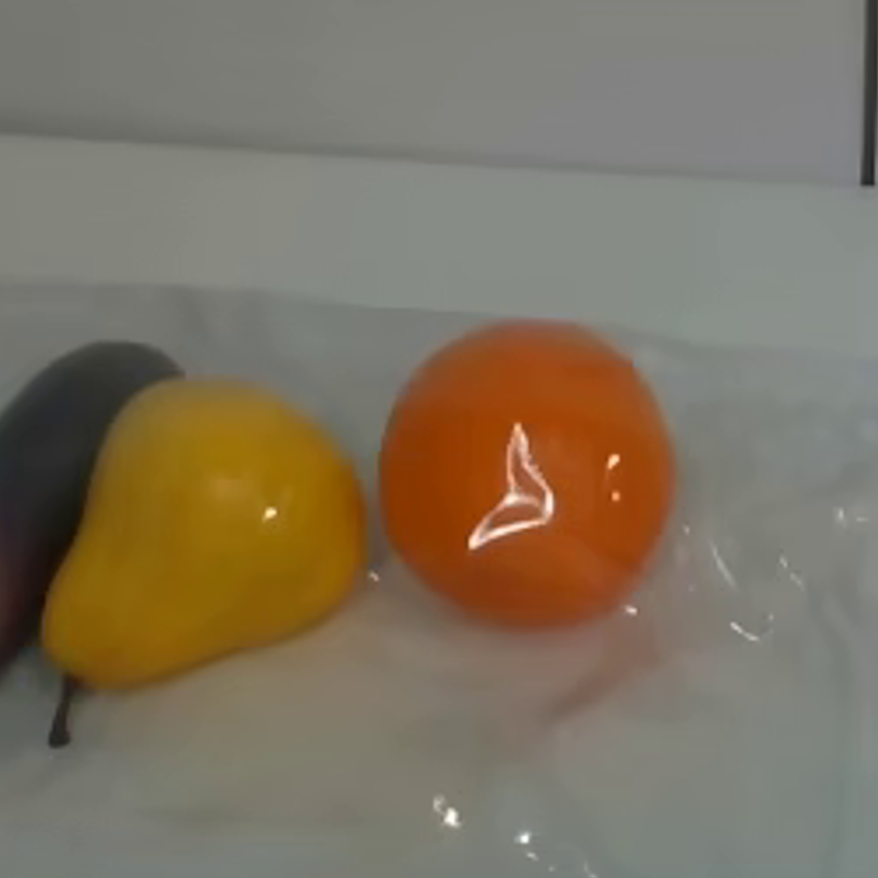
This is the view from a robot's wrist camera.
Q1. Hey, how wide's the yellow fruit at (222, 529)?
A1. ~6.7 centimetres.

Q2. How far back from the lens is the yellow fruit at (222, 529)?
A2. ~52.7 centimetres.

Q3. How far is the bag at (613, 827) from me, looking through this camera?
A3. ~51.1 centimetres.

